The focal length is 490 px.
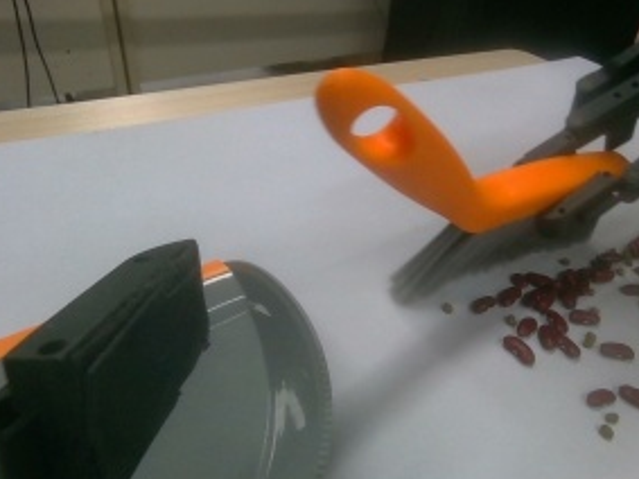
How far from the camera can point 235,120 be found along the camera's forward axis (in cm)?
39.1

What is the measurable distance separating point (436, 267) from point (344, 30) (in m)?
1.612

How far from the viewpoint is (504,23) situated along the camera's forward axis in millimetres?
1255

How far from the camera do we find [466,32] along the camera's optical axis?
1371 millimetres

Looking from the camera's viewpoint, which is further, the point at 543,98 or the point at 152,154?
the point at 543,98

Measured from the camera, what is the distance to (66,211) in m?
0.292

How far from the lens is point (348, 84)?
146 mm

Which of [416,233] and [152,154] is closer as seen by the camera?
[416,233]

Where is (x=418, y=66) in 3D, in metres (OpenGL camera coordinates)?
(0.123, 0.213, -0.589)

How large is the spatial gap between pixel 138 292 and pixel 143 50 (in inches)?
59.98

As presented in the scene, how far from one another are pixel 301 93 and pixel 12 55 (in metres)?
1.064

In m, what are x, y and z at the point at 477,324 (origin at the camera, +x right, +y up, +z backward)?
(0.080, -0.043, -0.239)

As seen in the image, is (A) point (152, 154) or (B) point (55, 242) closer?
(B) point (55, 242)

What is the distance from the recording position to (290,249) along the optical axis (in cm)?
27.6

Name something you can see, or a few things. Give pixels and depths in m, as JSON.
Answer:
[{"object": "pan", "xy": [272, 398], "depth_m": 0.200}]

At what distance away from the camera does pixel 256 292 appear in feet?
0.739

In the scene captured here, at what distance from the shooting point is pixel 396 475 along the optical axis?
0.180 meters

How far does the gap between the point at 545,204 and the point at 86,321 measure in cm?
20.2
